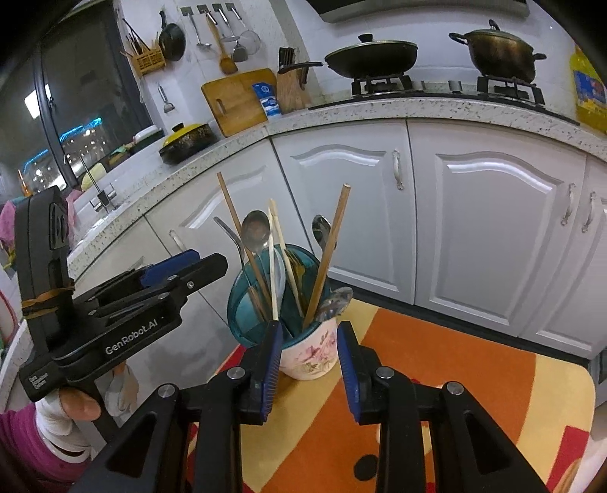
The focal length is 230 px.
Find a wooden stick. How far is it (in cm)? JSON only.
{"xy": [327, 254], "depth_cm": 16.8}
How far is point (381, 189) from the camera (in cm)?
58.2
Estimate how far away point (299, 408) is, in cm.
26.2
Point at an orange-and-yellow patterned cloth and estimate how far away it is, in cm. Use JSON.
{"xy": [308, 447], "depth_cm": 21.8}
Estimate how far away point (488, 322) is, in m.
0.602
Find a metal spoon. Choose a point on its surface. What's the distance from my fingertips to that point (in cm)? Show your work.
Where the fingertips would meet: pixel (307, 333), depth ≈ 12.9 cm
Metal spoon: pixel (340, 298), depth ≈ 19.8 cm
Ahead = object depth - fingertip depth = 19.8 - 12.9 = 6.9 cm
Right of the fingertips ≈ 2.9 cm
Down from the fingertips ≈ -1.1 cm
Straight-line distance = √(ahead² + right² + down²) = √(6.9² + 2.9² + (-1.1)²) = 7.6 cm
